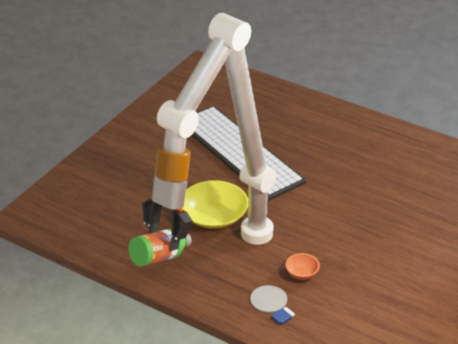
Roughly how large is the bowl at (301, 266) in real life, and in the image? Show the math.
Physical size ≈ 7.9 cm
Edges: (286, 266), (318, 266)
Apparent size = 318 − 286 = 32 px
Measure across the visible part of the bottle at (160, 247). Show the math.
Physical size ≈ 6.2 cm
Edges: (156, 232), (163, 259)
Apparent size = √((163 − 156)² + (259 − 232)²) = 28 px
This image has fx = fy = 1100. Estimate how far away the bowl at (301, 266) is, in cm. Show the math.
Distance from the camera = focal length × physical size / apparent size = 1100 × 7.9 / 32 = 271.6 cm
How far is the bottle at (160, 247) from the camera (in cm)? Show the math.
Distance from the camera = focal length × physical size / apparent size = 1100 × 6.2 / 28 = 243.6 cm
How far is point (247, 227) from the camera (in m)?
2.812
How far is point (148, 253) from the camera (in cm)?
243.1
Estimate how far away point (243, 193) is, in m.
2.902
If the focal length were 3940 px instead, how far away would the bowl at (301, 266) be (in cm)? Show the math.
Distance from the camera = focal length × physical size / apparent size = 3940 × 7.9 / 32 = 972.7 cm
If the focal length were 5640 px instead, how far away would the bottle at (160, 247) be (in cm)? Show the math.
Distance from the camera = focal length × physical size / apparent size = 5640 × 6.2 / 28 = 1248.9 cm
